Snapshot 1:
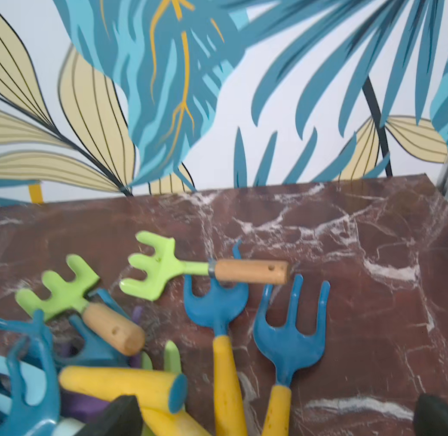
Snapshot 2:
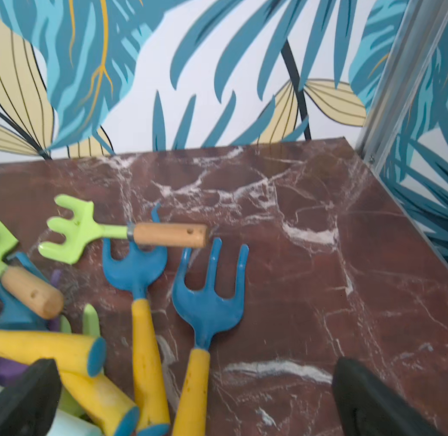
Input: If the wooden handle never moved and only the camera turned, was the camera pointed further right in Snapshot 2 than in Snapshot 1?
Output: Yes
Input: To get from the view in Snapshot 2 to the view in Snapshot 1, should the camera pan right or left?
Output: Left
